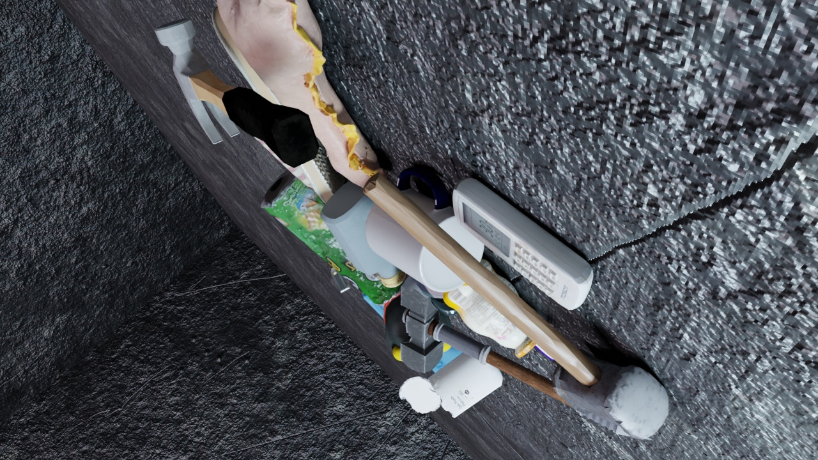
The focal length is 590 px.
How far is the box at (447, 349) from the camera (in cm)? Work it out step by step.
Edge pixels: (362, 297), (455, 358)
Physical size across the line of sight ≈ 20.2 cm
Apparent size = √((455 - 362)² + (358 - 297)²) = 111 px
Depth = focal length · physical size / apparent size = 590 · 20.2 / 111 = 107.4 cm
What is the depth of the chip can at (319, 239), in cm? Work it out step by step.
Edge pixels: (272, 185), (395, 294)
Physical size across the line of sight ≈ 22.4 cm
Apparent size = √((395 - 272)² + (294 - 185)²) = 164 px
Depth = focal length · physical size / apparent size = 590 · 22.4 / 164 = 80.6 cm
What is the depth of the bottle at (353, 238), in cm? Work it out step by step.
Edge pixels: (336, 190), (398, 287)
Physical size across the line of sight ≈ 14.2 cm
Apparent size = √((398 - 336)² + (287 - 190)²) = 115 px
Depth = focal length · physical size / apparent size = 590 · 14.2 / 115 = 72.9 cm
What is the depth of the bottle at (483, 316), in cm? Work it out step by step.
Edge pixels: (450, 291), (525, 355)
Physical size across the line of sight ≈ 10.2 cm
Apparent size = √((525 - 450)² + (355 - 291)²) = 99 px
Depth = focal length · physical size / apparent size = 590 · 10.2 / 99 = 60.8 cm
